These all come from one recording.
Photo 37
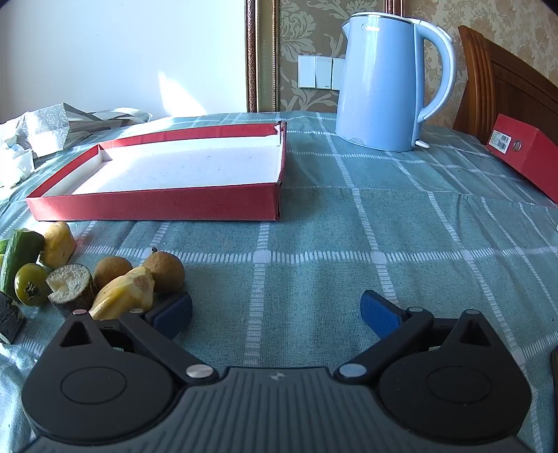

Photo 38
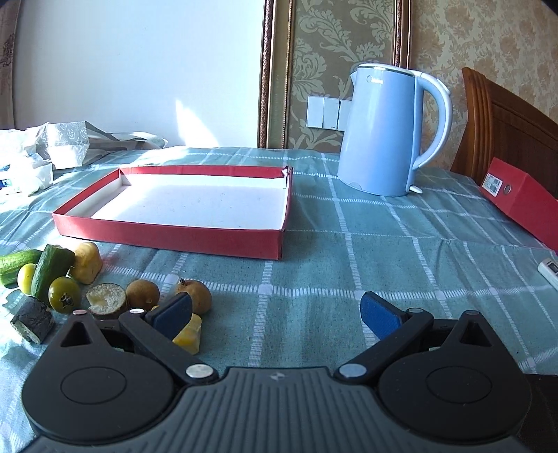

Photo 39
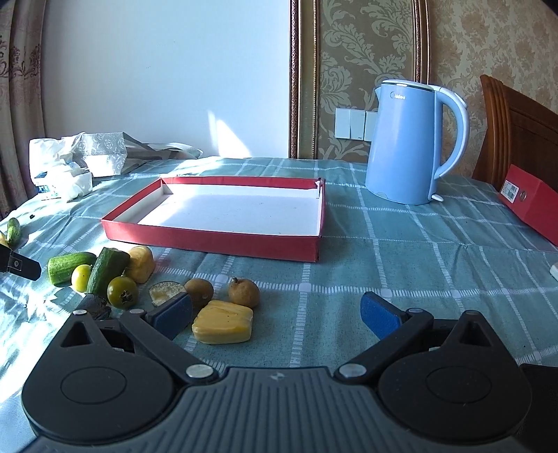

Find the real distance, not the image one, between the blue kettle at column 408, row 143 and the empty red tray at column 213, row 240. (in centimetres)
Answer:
37.2 cm
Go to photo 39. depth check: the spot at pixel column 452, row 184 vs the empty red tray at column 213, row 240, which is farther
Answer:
The spot at pixel column 452, row 184
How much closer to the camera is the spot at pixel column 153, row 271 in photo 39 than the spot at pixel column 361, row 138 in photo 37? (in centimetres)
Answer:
10.0 cm
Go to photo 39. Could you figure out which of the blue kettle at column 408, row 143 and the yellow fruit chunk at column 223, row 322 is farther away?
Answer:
The blue kettle
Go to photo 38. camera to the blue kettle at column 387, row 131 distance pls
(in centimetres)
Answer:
38.8 cm
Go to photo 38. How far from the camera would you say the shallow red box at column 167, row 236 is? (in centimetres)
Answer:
25.5 cm
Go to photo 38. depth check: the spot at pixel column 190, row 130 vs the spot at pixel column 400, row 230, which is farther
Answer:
The spot at pixel column 190, row 130
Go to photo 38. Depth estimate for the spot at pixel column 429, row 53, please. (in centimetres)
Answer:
56.6 cm
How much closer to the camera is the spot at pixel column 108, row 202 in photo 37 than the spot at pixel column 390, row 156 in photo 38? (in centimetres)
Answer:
19.7 cm
